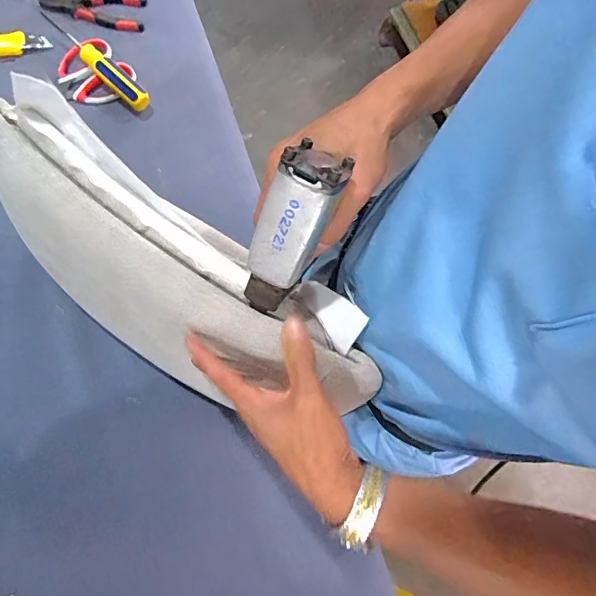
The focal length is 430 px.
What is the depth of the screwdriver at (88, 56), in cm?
62.7
